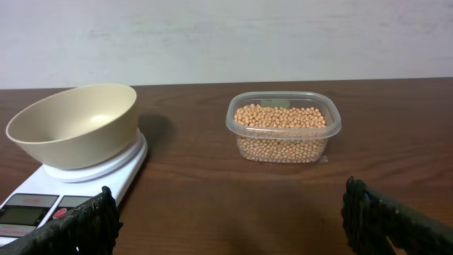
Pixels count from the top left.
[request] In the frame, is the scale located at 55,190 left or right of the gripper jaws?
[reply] left
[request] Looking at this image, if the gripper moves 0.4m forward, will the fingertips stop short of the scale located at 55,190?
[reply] no
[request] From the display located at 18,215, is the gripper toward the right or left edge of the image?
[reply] right
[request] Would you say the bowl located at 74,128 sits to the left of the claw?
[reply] yes
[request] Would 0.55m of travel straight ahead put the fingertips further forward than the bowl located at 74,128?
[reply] yes
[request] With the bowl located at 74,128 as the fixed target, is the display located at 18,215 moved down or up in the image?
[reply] up
